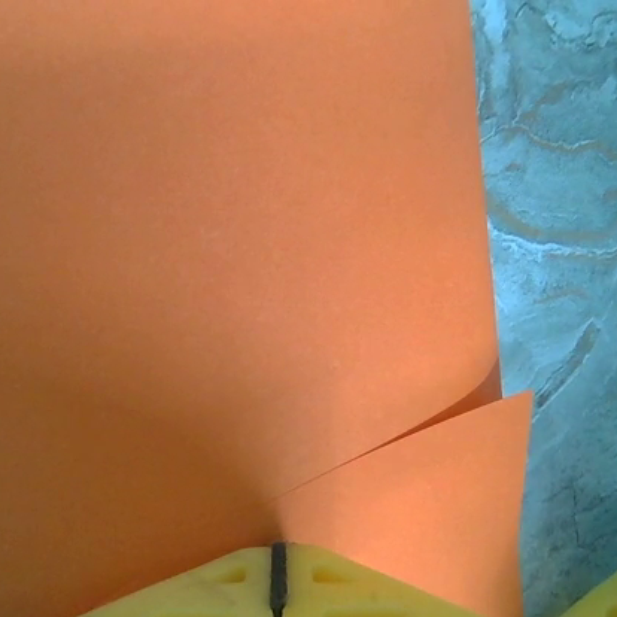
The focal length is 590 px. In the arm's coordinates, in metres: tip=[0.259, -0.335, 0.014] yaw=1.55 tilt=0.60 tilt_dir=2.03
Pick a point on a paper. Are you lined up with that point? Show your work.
Paper: at (136, 264)
Spot straight below the gripper: (270, 573)
Offset right in the picture ~ -0.021 m
Offset up in the picture ~ 0.051 m
Picture right, in the arm's axes = (cos(yaw), sin(yaw)) = (cos(1.55), sin(1.55)) = (0.021, 1.000)
Picture up, in the arm's axes = (-sin(yaw), cos(yaw)) = (-1.000, 0.021)
Move = offset right * picture right + offset up * picture up = -0.021 * (0.021, 1.000) + 0.051 * (-1.000, 0.021) = (-0.051, -0.020) m
Goal = tip + move = (0.259, -0.335) + (-0.051, -0.020) = (0.208, -0.355) m
Length of the move = sqrt((-0.051)**2 + (-0.020)**2) = 0.055 m
Lined up (within 0.02 m)? 0.055 >= 0.02, so no
